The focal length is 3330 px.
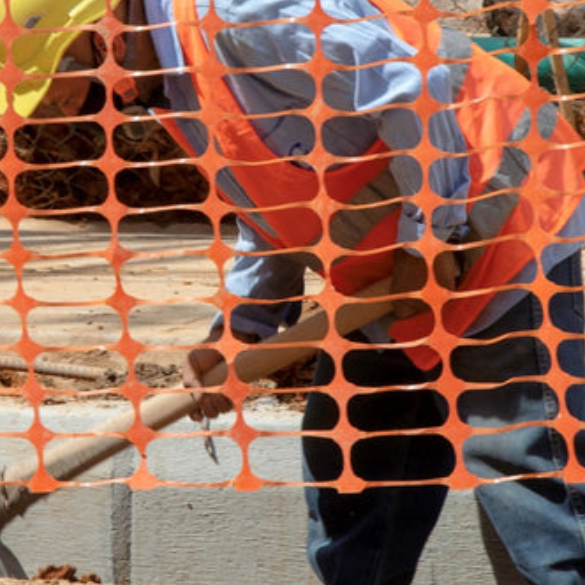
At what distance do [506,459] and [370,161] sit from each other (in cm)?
71

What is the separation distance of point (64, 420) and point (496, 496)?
5.90ft

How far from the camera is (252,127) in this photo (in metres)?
7.06

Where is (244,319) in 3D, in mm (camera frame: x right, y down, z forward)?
(-116, 65, 7952)

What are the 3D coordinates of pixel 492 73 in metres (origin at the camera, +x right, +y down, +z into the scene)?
(0.43, -0.47, 7.14)

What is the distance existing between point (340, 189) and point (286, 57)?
0.55 metres

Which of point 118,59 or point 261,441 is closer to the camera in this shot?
point 118,59

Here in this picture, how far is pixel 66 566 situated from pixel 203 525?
361 mm

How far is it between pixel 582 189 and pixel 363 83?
493 millimetres

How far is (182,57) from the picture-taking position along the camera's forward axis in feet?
22.8

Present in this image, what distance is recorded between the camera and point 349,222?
23.8 feet

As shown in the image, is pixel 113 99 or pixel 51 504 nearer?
pixel 113 99

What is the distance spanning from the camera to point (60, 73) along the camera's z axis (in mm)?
7052

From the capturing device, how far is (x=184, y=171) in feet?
52.1

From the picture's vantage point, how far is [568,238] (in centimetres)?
685

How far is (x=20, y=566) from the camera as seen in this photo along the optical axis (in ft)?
27.6

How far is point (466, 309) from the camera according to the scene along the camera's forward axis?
277 inches

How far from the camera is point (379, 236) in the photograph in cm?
727

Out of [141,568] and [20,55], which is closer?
[20,55]

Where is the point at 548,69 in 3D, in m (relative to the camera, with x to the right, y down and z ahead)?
(1.21, -1.05, 15.59)

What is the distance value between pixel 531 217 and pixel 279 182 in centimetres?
58
